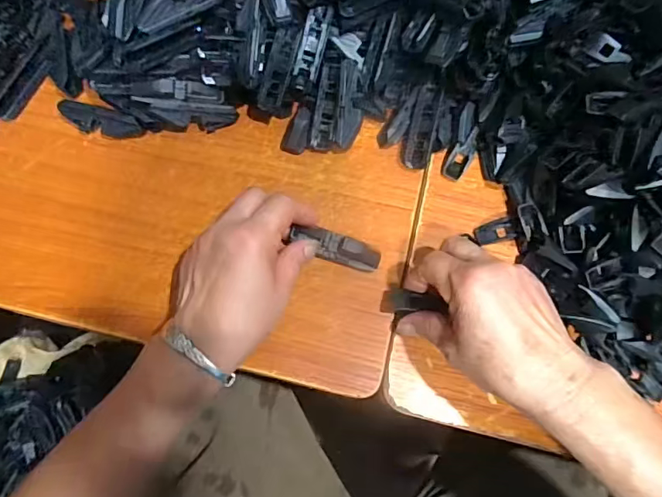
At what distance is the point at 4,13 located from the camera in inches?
16.69

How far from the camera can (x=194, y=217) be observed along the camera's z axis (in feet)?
1.30

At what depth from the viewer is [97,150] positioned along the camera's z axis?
0.41 metres

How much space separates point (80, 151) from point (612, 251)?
0.44m

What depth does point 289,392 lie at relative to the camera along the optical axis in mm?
479

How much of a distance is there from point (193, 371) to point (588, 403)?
8.89 inches

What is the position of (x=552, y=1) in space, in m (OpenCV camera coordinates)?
(0.175, -0.196, 0.375)

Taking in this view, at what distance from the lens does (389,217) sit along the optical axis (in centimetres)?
40.0

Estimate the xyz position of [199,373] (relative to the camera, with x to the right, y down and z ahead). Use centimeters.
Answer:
(-7.9, 7.5, 28.4)

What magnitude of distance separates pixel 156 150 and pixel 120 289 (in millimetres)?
125

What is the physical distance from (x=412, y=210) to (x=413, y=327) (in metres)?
0.10

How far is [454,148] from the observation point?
414 millimetres

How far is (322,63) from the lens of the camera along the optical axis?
405 millimetres

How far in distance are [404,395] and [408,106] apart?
29.2cm

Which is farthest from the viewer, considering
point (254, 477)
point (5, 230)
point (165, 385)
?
point (254, 477)

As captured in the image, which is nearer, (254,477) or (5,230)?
(5,230)

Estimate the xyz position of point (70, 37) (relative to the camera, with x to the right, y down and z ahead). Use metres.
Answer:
(-0.237, -0.192, 0.432)

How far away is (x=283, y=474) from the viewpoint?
0.45 metres

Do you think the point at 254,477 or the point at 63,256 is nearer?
the point at 63,256

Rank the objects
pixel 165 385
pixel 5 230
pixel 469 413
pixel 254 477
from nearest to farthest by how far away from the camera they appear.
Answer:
pixel 165 385, pixel 469 413, pixel 5 230, pixel 254 477

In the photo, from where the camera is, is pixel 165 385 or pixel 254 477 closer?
pixel 165 385

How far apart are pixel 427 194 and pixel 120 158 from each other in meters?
0.27

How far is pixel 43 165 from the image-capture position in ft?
1.33
